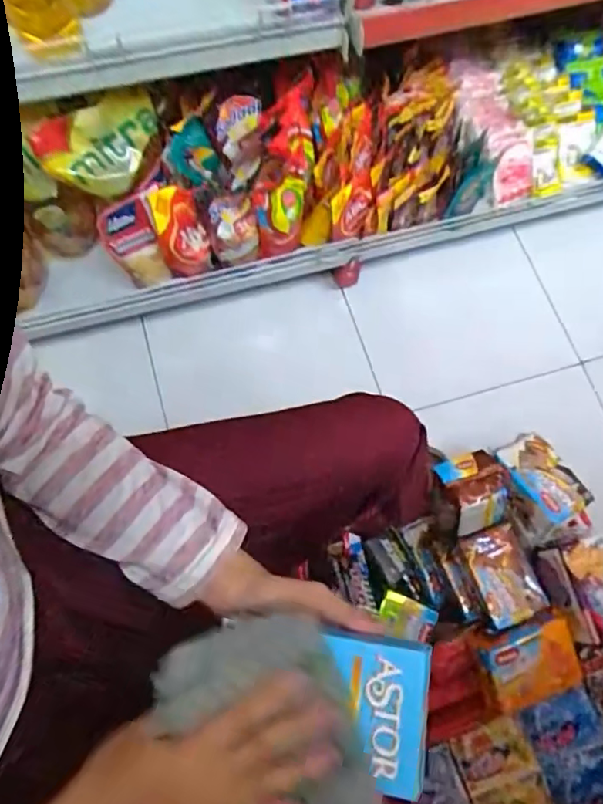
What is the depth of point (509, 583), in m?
0.73
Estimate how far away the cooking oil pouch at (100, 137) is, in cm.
83.9
